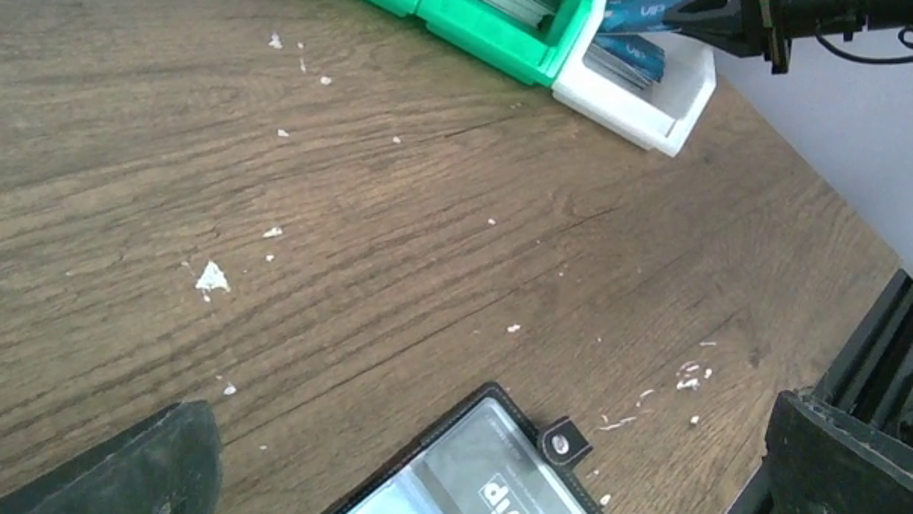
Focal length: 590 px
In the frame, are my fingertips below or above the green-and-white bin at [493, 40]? Below
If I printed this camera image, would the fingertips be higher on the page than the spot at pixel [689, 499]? Yes
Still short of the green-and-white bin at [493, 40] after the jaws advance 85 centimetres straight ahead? No
